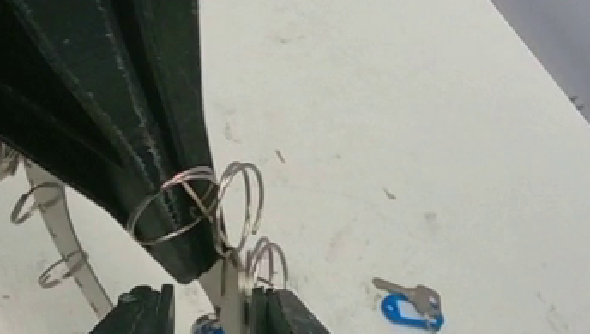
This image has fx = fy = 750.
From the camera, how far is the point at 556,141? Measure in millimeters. 719
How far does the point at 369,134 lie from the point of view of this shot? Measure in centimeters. 61.7
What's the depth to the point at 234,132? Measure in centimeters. 55.4
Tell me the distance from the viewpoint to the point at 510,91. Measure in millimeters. 736
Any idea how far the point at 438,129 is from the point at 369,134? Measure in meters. 0.075
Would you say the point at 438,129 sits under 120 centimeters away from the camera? yes
